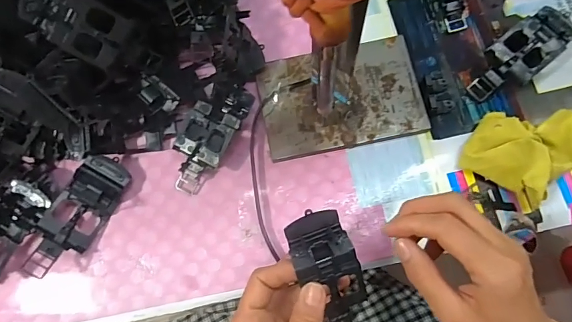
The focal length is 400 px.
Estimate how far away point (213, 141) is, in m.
0.35
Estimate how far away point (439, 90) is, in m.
0.37
